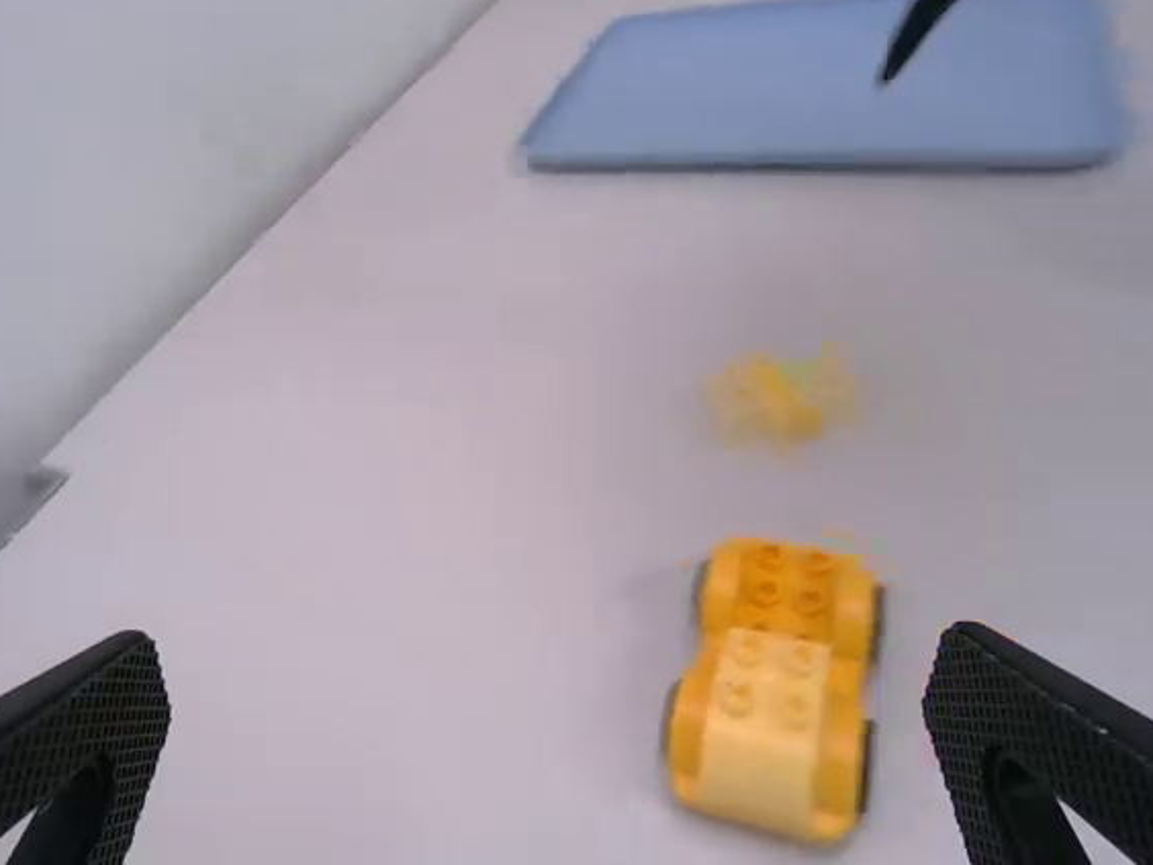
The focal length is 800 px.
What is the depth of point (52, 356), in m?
0.481
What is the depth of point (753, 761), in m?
0.225
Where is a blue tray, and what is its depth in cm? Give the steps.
Position in the image: (814, 78)
Edge pixels: (566, 75), (1120, 73)
Apparent span = √((1120 − 566)² + (75 − 73)²) = 554 px
Real span ≈ 39.4 cm
Depth = focal length × real span / apparent span = 800 × 39.4 / 554 = 56.9 cm
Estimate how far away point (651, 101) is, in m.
0.617
